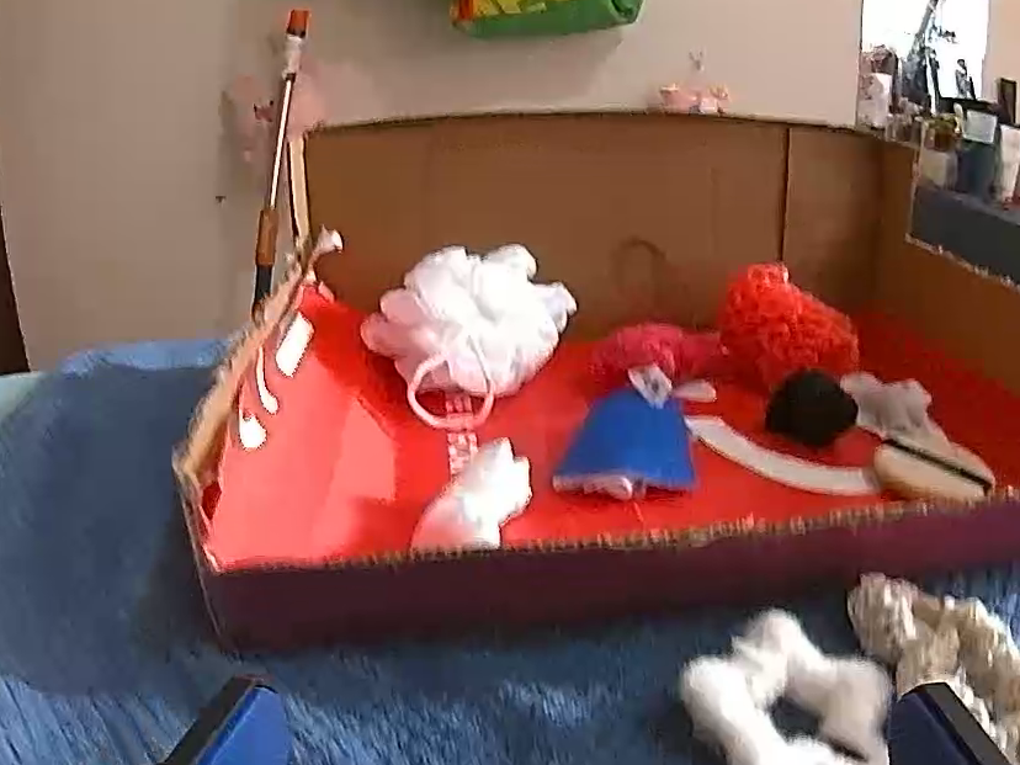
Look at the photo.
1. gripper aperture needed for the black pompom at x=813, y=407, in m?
0.034 metres.
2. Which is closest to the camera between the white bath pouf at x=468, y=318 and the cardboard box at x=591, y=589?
The cardboard box.
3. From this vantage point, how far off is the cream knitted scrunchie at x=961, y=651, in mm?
201 millimetres.
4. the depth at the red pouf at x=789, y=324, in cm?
37.6 centimetres.
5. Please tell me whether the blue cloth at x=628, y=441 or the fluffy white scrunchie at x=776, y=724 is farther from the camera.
The blue cloth.
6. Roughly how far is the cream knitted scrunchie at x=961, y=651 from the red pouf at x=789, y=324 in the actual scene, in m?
0.218 metres.
